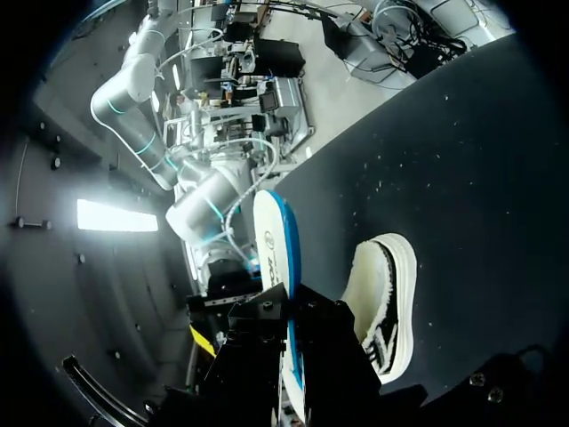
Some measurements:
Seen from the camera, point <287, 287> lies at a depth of 3.8 inches.
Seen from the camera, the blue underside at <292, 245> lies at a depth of 3.7 inches.
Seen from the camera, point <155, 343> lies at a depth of 87.2 inches.
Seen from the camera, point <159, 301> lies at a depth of 117.1 inches.
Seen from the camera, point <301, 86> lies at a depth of 67.7 inches.
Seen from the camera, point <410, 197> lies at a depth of 7.4 inches.
